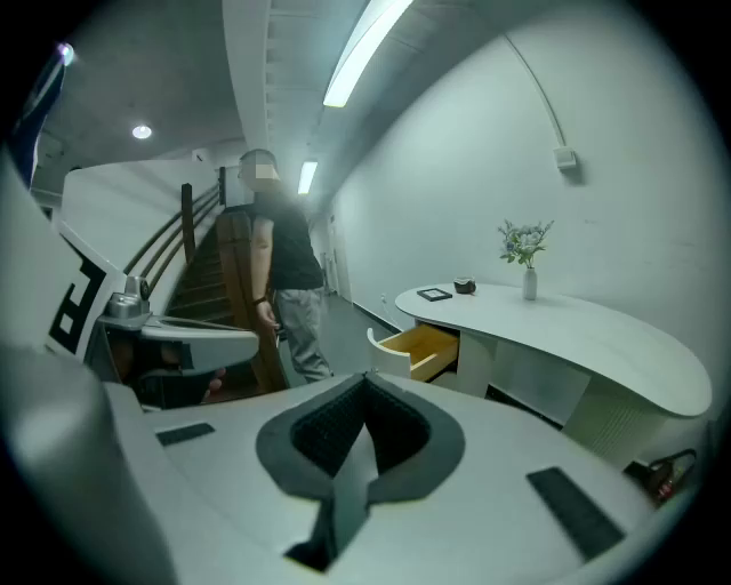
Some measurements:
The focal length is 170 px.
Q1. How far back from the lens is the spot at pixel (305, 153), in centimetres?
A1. 209.3 centimetres

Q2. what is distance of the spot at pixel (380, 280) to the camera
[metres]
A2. 2.045 metres

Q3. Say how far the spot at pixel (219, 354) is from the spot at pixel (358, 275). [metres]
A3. 2.584 metres

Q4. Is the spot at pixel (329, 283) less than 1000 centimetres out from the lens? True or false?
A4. true

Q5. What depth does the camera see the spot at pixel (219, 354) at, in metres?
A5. 0.108 metres

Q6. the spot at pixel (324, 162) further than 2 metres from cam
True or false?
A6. true

